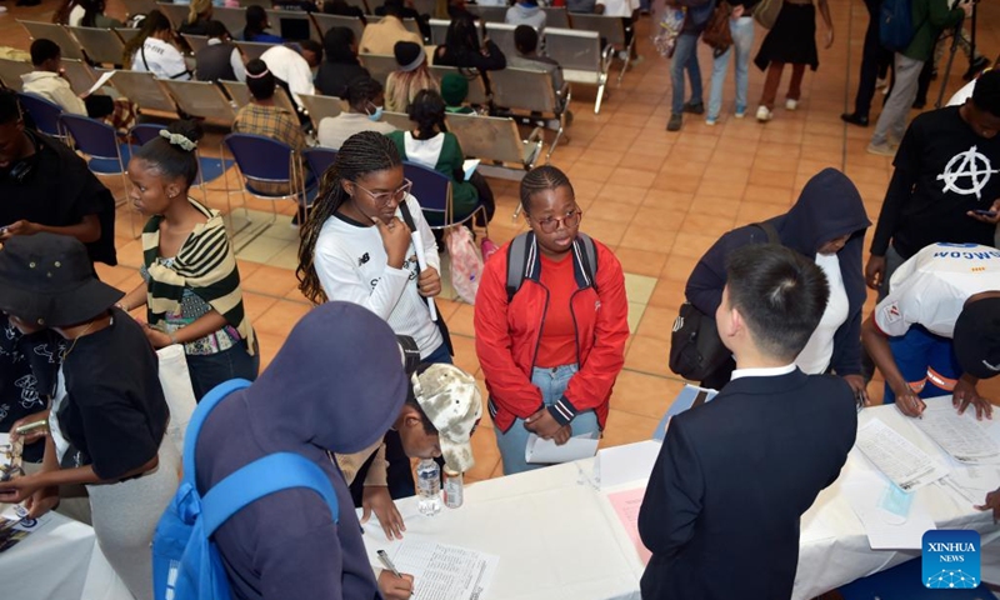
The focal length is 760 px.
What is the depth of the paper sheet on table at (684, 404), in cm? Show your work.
Endpoints: (654, 439), (714, 390)
Physical size ~ 26.2 cm
Apparent size = sqrt((714 - 654)**2 + (439 - 390)**2) = 77 px
Distance = focal length * physical size / apparent size = 760 * 26.2 / 77 = 258.6 cm
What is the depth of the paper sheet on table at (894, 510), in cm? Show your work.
Endpoints: (844, 479), (919, 549)
Physical size ~ 31.7 cm
Apparent size = sqrt((919 - 844)**2 + (549 - 479)**2) = 103 px
Distance = focal length * physical size / apparent size = 760 * 31.7 / 103 = 233.9 cm
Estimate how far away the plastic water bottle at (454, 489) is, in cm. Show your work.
Endpoints: (453, 470), (453, 508)
Physical size ~ 11.7 cm
Apparent size = 508 - 470 = 38 px
Distance = focal length * physical size / apparent size = 760 * 11.7 / 38 = 234.0 cm
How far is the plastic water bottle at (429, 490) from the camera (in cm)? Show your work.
Endpoints: (427, 458), (430, 515)
Physical size ~ 17.3 cm
Apparent size = sqrt((430 - 427)**2 + (515 - 458)**2) = 57 px
Distance = focal length * physical size / apparent size = 760 * 17.3 / 57 = 230.7 cm
